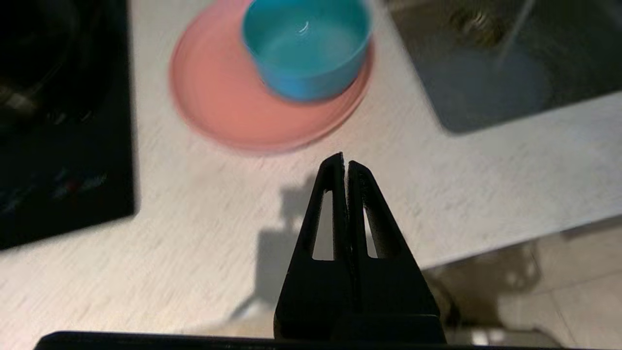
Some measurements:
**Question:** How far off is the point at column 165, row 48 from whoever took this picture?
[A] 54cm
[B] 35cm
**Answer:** [B]

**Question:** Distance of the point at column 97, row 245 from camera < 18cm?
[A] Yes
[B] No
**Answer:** [B]

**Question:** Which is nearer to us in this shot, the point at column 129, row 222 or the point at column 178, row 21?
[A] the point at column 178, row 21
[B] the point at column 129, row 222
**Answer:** [B]

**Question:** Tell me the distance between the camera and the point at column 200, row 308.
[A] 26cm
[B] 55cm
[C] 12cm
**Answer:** [A]

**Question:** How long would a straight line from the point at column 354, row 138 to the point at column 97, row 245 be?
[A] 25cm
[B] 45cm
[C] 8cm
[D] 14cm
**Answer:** [A]

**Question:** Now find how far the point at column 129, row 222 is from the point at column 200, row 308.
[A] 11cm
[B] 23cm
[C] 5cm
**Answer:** [A]

